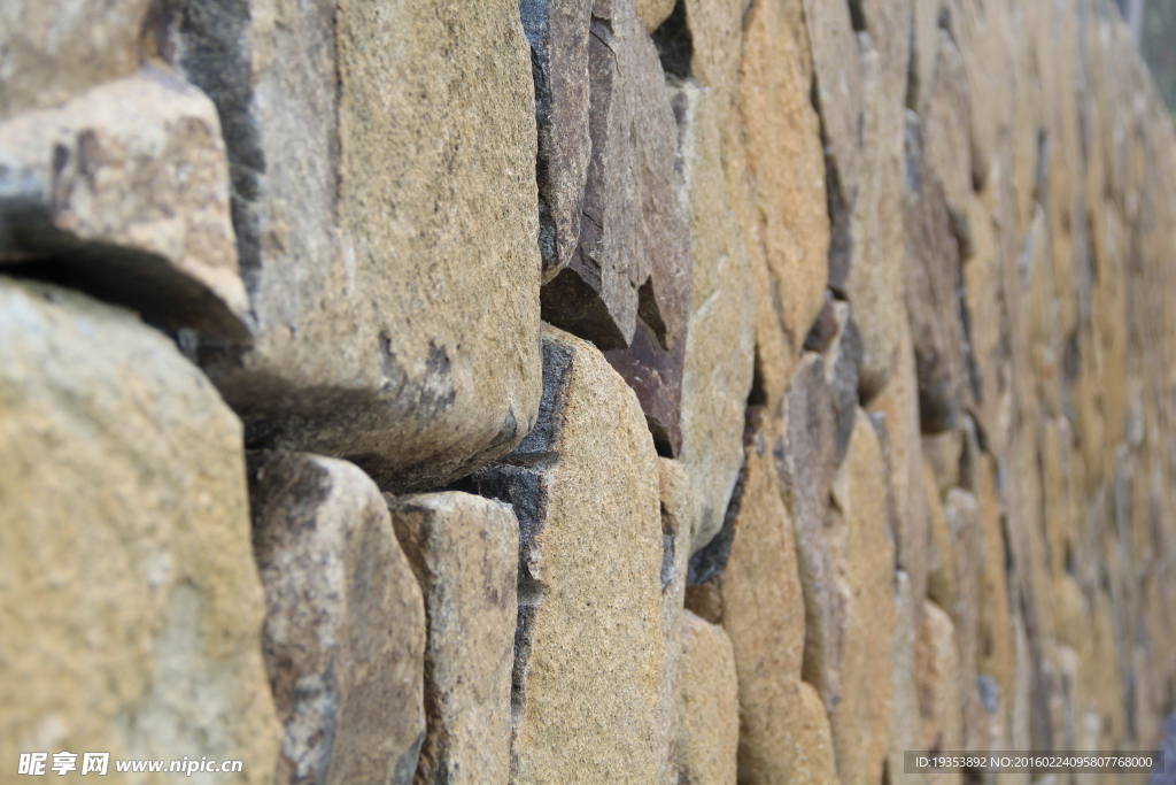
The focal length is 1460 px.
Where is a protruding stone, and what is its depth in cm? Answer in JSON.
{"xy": [713, 317], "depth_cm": 103.2}
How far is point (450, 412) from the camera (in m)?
0.694
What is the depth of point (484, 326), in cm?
71.9
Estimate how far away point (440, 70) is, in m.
0.694
